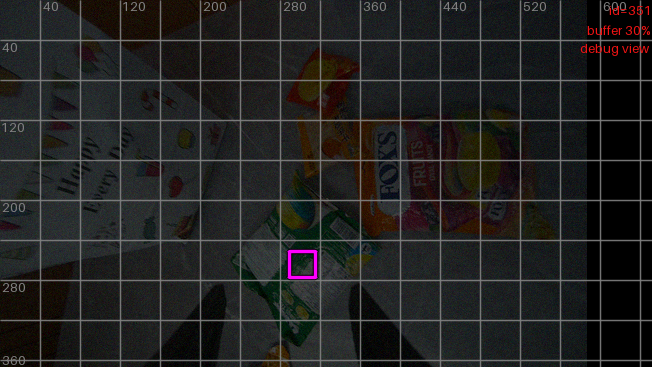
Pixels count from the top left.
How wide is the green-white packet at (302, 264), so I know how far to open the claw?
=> 123 millimetres
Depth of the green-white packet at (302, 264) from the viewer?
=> 244 millimetres
